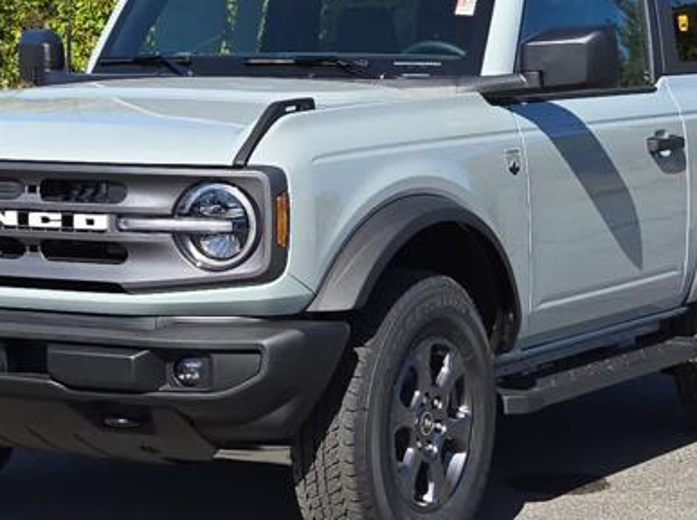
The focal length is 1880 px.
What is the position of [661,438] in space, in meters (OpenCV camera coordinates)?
(1.27, 0.72, 7.63)

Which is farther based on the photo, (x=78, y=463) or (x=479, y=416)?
(x=78, y=463)

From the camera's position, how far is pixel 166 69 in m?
6.53

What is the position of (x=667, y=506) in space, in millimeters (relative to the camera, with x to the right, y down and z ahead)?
(1076, 832, 6375)

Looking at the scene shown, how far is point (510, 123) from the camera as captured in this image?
19.5ft

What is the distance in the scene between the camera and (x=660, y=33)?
7179 millimetres

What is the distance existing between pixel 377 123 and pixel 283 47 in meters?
1.15

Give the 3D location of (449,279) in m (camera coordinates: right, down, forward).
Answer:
(0.30, 0.06, 5.57)

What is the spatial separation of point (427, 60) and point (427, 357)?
118cm

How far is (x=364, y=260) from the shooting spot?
5.09 m

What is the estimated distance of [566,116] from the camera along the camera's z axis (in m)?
6.30

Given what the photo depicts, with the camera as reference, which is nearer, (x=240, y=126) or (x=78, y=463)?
(x=240, y=126)

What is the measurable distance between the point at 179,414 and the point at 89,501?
5.13 feet

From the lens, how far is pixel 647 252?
266 inches

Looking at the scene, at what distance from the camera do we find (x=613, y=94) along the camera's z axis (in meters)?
6.71

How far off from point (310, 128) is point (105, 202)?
1.92ft

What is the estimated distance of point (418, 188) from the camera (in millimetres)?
5420

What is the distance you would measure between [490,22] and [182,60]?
110cm

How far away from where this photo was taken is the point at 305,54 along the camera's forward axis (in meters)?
6.34

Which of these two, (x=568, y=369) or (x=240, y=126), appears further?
(x=568, y=369)

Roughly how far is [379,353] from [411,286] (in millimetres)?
279
